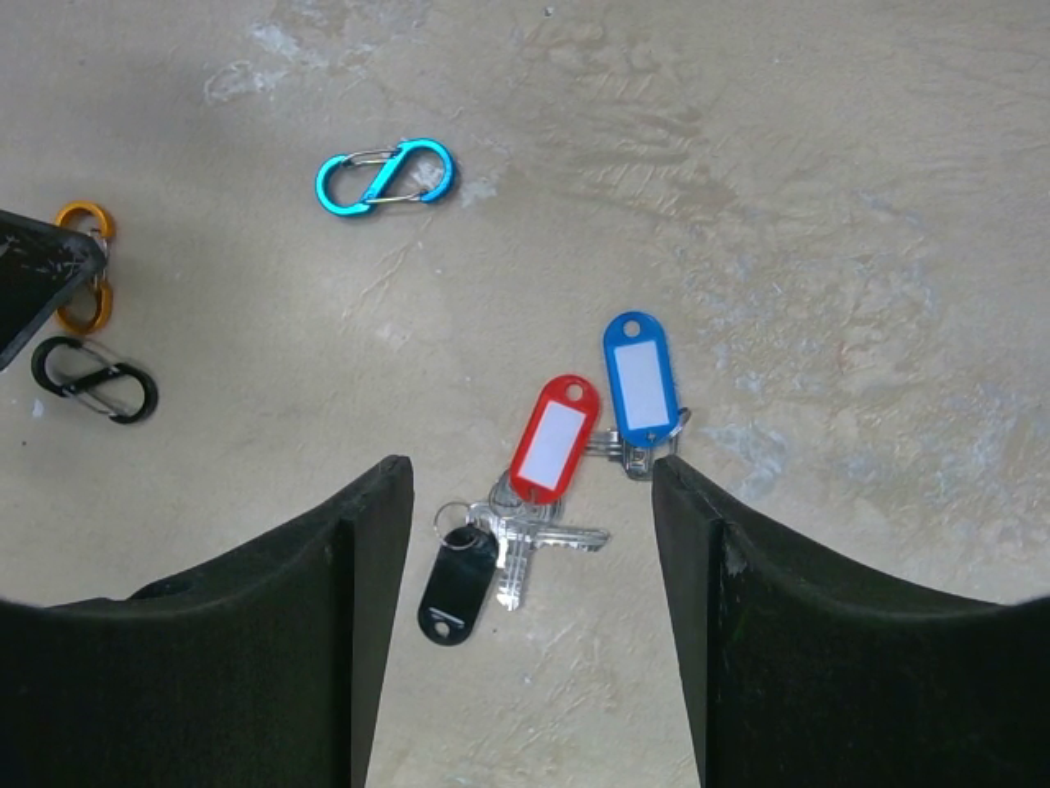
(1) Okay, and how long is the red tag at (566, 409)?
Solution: 0.05 meters end to end.
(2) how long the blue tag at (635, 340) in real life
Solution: That's around 0.05 meters.
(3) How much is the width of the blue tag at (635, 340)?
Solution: About 0.02 meters across.
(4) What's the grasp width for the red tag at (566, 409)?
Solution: 0.02 meters, roughly.
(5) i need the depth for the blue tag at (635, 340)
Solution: Its depth is about 0.23 meters.
